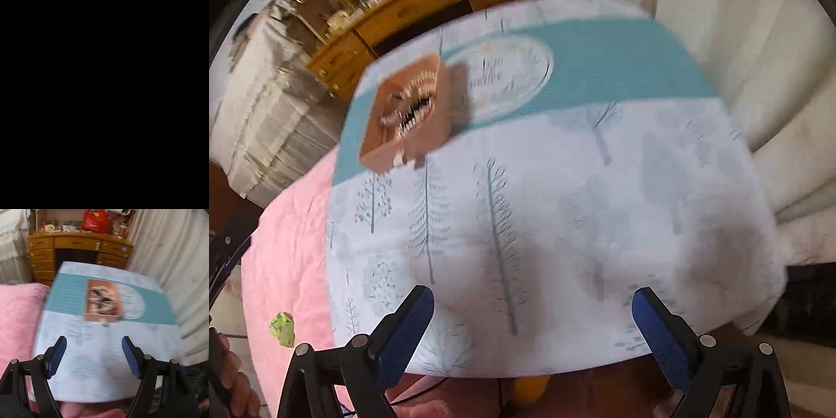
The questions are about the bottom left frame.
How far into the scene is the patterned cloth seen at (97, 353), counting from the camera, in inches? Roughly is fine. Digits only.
12
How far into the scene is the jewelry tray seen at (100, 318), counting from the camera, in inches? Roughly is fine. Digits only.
14
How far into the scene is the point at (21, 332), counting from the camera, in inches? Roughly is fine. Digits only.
14
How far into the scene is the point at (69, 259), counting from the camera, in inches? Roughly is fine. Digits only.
38
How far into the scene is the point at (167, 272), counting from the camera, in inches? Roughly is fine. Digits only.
22
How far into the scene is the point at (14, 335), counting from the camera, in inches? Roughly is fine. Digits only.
14
